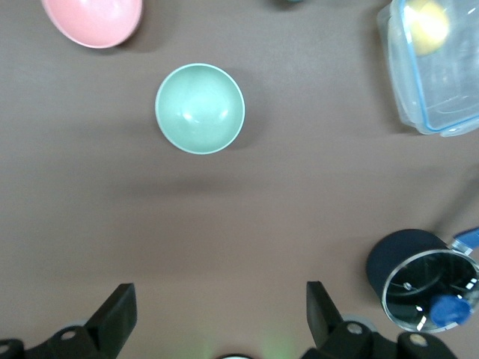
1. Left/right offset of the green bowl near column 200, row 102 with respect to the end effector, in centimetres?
5.4 cm left.
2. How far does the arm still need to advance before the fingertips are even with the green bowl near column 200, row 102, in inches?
Around 13.3 in.
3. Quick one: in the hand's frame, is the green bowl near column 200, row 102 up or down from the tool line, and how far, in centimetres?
15.1 cm up.
